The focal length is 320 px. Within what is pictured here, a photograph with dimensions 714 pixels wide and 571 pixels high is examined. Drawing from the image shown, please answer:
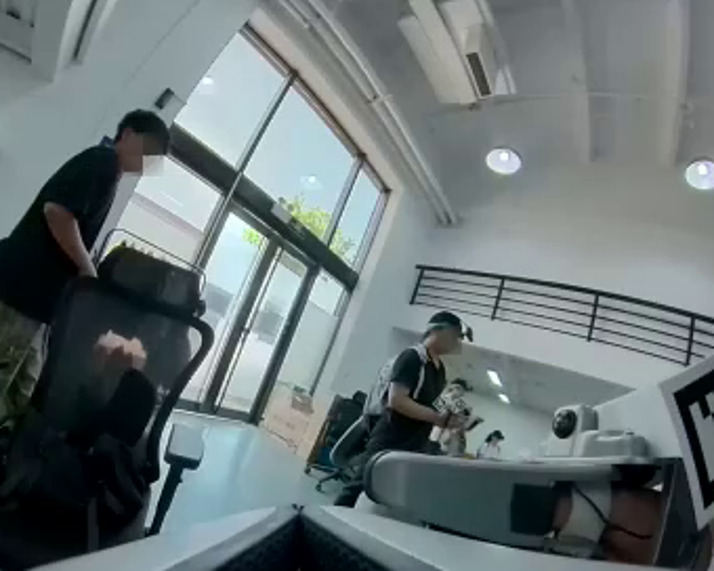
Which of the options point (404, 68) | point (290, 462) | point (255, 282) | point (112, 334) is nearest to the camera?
point (112, 334)

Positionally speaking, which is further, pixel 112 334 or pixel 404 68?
pixel 404 68

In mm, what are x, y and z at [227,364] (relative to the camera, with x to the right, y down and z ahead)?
(-1560, 931, 3535)

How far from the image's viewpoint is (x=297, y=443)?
357.1 cm

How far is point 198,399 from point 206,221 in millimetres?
2099

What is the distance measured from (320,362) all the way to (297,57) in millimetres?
4314

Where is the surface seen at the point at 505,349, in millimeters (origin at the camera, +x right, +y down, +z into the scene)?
(2371, 940, 4883)

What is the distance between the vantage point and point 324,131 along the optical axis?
460.8 centimetres

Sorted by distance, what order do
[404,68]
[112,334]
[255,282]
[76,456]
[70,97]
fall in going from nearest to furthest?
[76,456] → [112,334] → [70,97] → [255,282] → [404,68]

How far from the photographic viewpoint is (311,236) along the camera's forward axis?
4.427 m

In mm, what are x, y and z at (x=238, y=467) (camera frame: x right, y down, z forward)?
(-1010, 1580, 2326)

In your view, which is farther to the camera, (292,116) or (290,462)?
(292,116)

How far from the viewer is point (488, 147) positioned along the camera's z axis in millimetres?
5535

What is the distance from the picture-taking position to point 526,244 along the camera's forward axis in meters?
5.384

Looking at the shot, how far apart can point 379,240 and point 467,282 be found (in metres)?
1.730

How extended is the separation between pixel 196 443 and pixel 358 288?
15.326 feet

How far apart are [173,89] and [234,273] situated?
80.34 inches

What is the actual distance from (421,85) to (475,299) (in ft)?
11.501

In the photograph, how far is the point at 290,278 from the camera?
168.02 inches

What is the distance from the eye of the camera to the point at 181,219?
3026 mm

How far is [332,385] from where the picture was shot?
15.448 ft

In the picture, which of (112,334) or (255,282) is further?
(255,282)

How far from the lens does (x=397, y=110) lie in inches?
178.18
